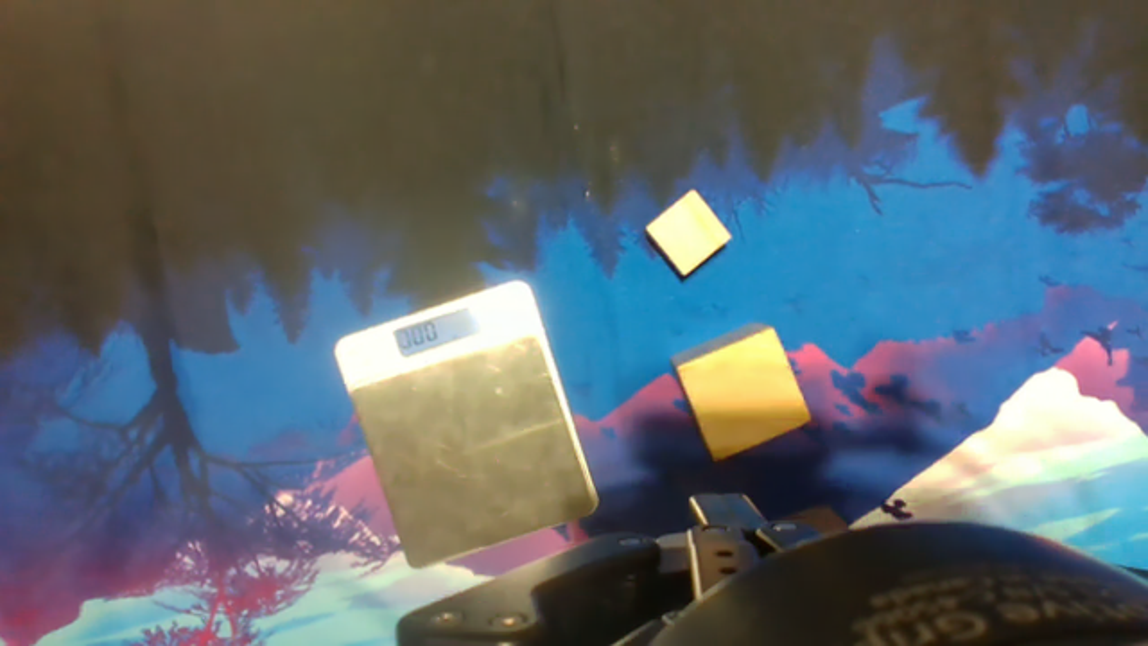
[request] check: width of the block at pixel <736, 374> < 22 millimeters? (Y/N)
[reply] N
